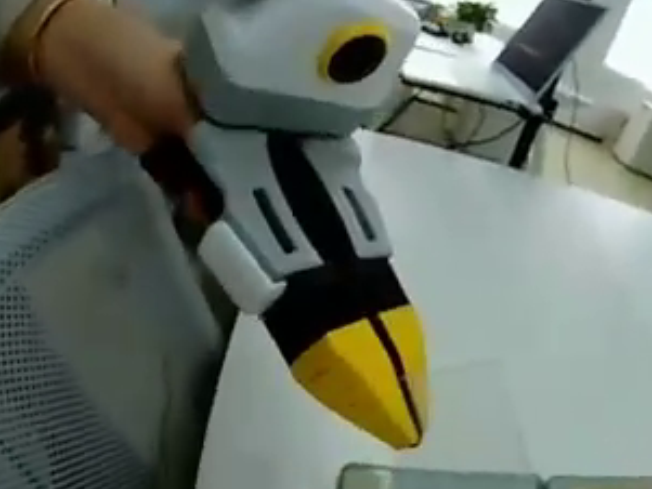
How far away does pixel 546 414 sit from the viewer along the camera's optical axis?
30.4 centimetres

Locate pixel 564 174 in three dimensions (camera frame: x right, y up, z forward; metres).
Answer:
(1.780, 0.581, 3.137)

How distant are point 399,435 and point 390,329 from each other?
37 mm

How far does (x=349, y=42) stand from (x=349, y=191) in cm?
6.5

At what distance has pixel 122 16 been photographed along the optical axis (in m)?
0.18

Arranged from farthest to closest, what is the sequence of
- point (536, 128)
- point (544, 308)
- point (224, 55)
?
point (536, 128), point (544, 308), point (224, 55)

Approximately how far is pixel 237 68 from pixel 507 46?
1.01 meters

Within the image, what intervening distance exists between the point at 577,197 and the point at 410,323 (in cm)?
68.9

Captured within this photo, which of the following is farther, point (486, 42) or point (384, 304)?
point (486, 42)

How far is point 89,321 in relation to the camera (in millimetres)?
229

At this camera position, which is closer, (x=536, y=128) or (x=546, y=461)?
(x=546, y=461)

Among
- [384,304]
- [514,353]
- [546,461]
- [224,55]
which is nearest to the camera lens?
[224,55]

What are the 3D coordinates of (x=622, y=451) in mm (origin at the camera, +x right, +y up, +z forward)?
(223, -162, 274)

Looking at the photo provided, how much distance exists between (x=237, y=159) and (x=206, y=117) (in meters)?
0.02

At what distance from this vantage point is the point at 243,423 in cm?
27.5

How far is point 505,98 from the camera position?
754 millimetres

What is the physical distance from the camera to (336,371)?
0.14 meters

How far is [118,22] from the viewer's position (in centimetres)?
17.8

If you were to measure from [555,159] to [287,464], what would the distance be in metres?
3.84

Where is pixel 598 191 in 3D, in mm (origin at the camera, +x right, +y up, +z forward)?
(2020, 451, 3004)

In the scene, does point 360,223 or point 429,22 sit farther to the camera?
point 429,22

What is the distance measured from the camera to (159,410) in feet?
0.86

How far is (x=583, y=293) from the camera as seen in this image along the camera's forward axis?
1.505 feet
